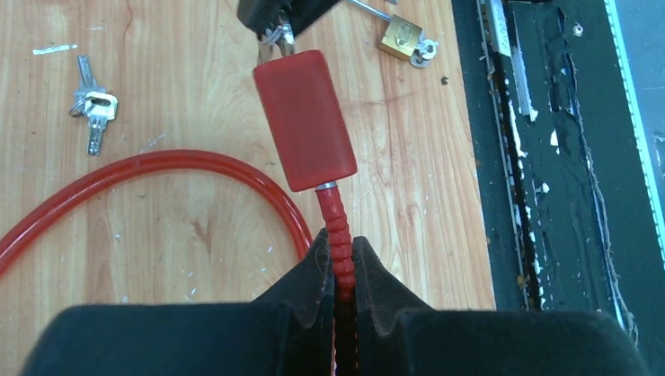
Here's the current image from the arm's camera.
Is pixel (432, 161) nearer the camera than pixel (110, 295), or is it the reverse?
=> pixel (110, 295)
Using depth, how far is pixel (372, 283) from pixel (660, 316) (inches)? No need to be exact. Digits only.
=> 13
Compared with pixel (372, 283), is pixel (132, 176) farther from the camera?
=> yes
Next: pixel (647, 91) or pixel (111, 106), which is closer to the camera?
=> pixel (111, 106)
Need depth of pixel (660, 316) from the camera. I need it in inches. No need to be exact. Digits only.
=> 12
